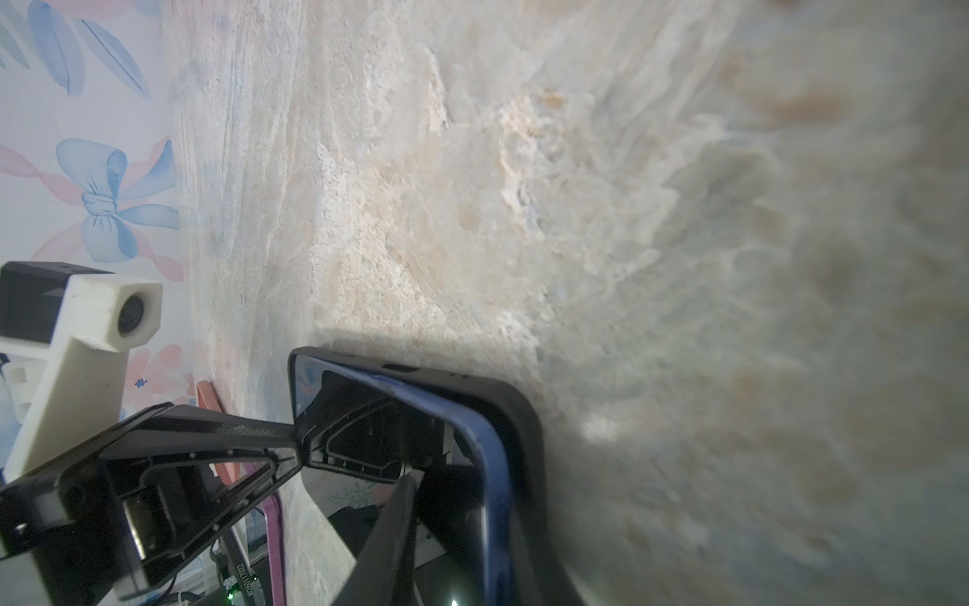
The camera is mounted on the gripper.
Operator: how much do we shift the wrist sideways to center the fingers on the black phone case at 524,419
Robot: 1.8 cm right
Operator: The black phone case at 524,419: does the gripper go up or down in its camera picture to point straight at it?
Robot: up
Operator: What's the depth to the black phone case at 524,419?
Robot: 8.8 cm
